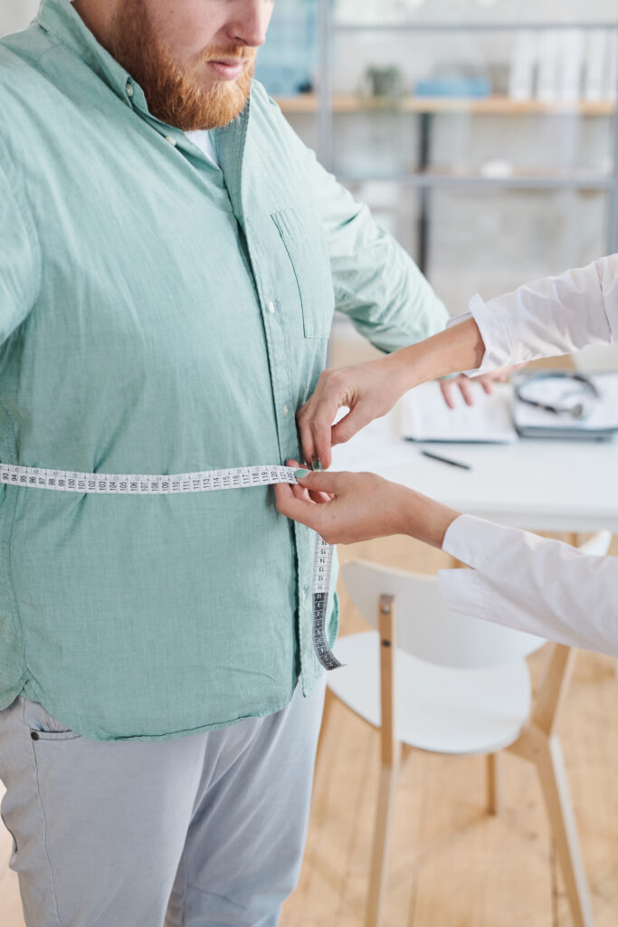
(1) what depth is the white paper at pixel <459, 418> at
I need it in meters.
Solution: about 2.1 metres
